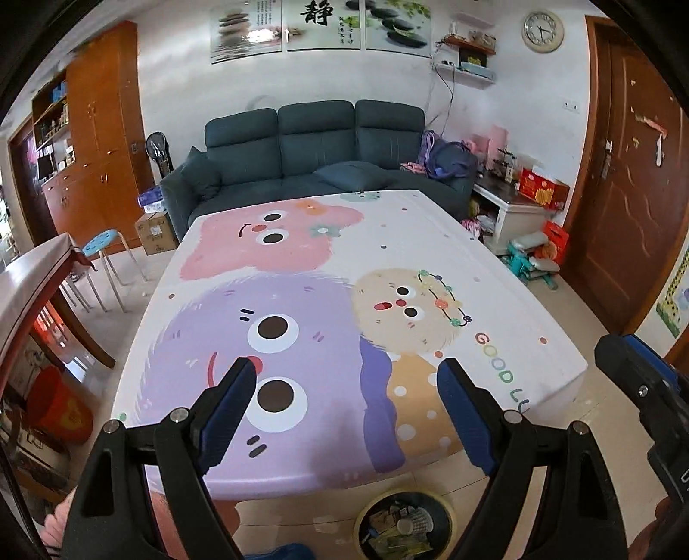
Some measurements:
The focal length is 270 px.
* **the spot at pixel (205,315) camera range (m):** 0.35
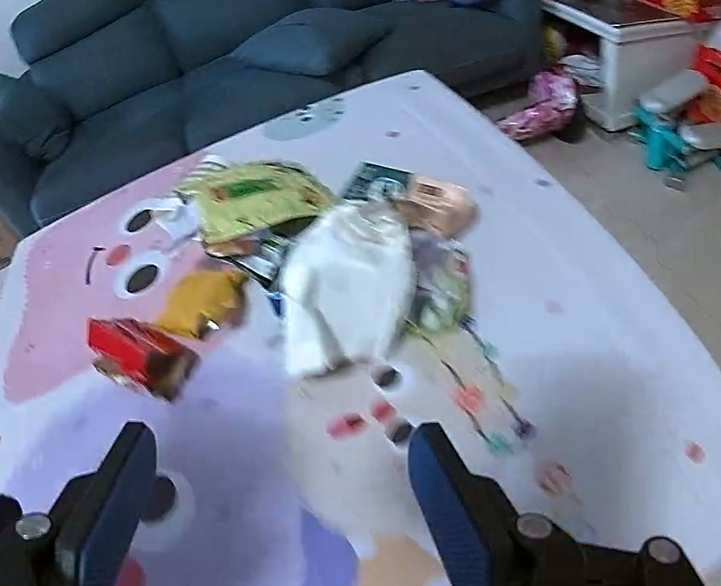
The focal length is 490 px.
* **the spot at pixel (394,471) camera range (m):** 0.29
